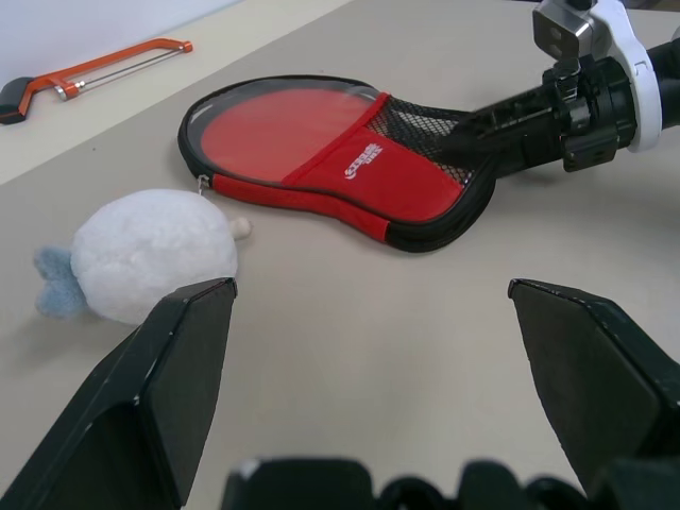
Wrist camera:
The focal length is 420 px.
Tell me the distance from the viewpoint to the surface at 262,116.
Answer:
~39.0 centimetres.
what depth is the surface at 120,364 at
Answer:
~6.3 centimetres.
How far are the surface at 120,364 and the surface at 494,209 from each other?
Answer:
~27.1 centimetres.
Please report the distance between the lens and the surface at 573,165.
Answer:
~25.7 centimetres.
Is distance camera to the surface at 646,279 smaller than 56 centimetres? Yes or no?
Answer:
Yes.
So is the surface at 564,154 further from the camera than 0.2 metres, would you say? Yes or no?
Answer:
Yes.
